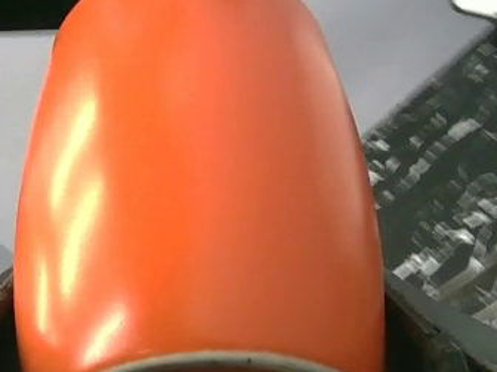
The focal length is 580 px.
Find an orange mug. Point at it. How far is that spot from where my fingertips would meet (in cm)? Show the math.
Where the fingertips would meet: at (200, 267), depth: about 14.9 cm
Orange mug: at (198, 295), depth: about 8.2 cm
Forward = object depth - fingertip depth = 8.2 - 14.9 = -6.7 cm
Right of the fingertips: about 0.1 cm
Down from the fingertips: about -0.5 cm
Total distance = sqrt(forward^2 + right^2 + down^2) = sqrt((-6.7)^2 + 0.1^2 + (-0.5)^2) = 6.7 cm
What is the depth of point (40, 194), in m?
0.106
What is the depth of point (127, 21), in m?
0.124
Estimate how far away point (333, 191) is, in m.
0.101
